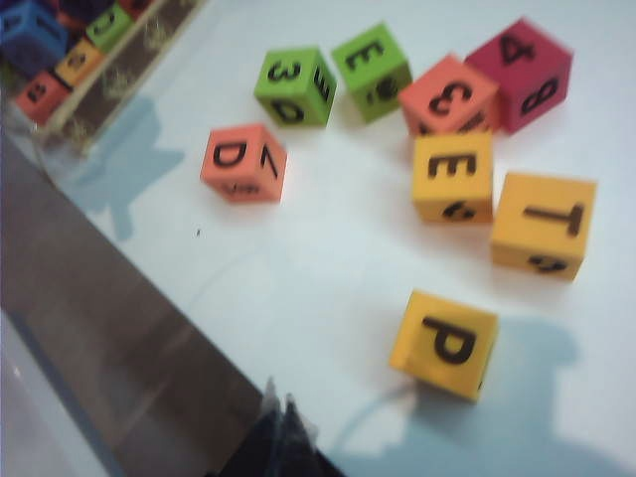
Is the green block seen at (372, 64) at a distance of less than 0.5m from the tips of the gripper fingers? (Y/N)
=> Y
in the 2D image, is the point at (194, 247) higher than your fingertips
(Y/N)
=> Y
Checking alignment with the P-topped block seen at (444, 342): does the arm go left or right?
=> right
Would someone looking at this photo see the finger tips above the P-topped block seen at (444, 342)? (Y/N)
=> N
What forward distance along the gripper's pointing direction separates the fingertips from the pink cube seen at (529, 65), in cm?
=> 27.0cm
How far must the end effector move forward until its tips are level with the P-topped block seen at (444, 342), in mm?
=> 132mm
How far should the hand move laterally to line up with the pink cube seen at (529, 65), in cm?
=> right 14.5cm
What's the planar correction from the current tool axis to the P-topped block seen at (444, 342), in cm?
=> right 7.7cm; down 10.8cm
